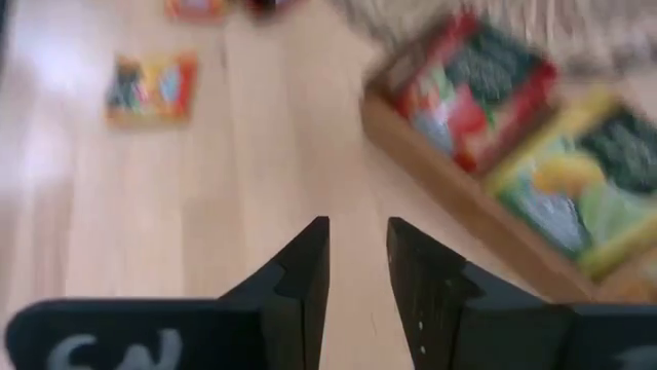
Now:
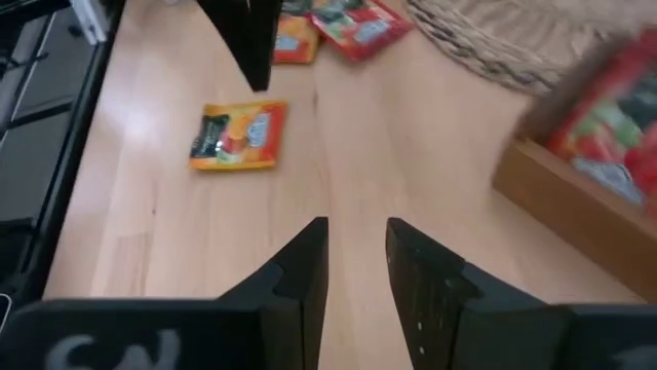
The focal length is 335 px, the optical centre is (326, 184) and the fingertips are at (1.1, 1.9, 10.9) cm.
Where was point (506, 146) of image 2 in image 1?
[360, 103]
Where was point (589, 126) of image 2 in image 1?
[424, 89]
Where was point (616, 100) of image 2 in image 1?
[442, 67]
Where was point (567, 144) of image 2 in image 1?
[408, 102]
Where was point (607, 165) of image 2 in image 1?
[435, 122]
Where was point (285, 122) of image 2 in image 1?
[196, 77]
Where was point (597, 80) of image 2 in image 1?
[428, 50]
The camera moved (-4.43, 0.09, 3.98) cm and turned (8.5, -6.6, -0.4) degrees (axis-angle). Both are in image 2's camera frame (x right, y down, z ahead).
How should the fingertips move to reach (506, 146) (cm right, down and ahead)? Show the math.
Same point in image 1: (360, 103)
Lens distortion: small
Without the rotation = (360, 103) rotated by (-8.5, 6.6, 0.4) degrees = (399, 154)
Shift in x = 399 - 506 = -107 px
Pixels from centre = 399 - 326 = 73 px
Depth = (focal length * move right - pixels from centre * move ahead) / shift = (335 * (-4.43) - 73 * 3.98) / (-107) = (-1484.05 - 290.54) / (-107) = -1774.59 / (-107) = 16.6 cm
Right of the camera = (x - centre x) * depth / focal length = (506 - 326) * 16.6 / 335 = 8.9 cm
Down from the camera = (y - centre y) * depth / focal length = (146 - 184) * 16.6 / 335 = -1.9 cm
Offset = (right, down, depth) - fingertips = (8.9, -1.9, 16.6) - (1.1, 1.9, 10.9) = (7.8, -3.8, 5.7) cm
Is that point where the fingertips would close? no
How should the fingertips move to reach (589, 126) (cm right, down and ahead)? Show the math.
Same point in image 1: (424, 89)
Lens distortion: small
Without the rotation = (424, 89) rotated by (-8.5, 6.6, 0.4) degrees = (464, 139)
Shift in x = 464 - 589 = -125 px
Pixels from centre = 464 - 326 = 138 px
Depth = (focal length * move right - pixels from centre * move ahead) / shift = (335 * (-4.43) - 138 * 3.98) / (-125) = (-1484.05 - 549.24) / (-125) = -2033.29 / (-125) = 16.3 cm
Right of the camera ~ 13.0 cm
Down from the camera ~ -2.8 cm
Offset = (right, down, depth) - fingertips = (13.0, -2.8, 16.3) - (1.1, 1.9, 10.9) = (11.9, -4.7, 5.4) cm
Is that point where the fingertips would close? no
